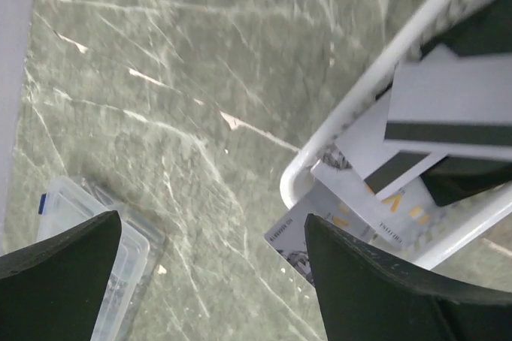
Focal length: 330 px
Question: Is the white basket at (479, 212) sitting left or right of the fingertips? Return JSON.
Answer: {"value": "right"}

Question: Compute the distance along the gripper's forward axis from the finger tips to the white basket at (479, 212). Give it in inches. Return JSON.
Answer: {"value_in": 1}

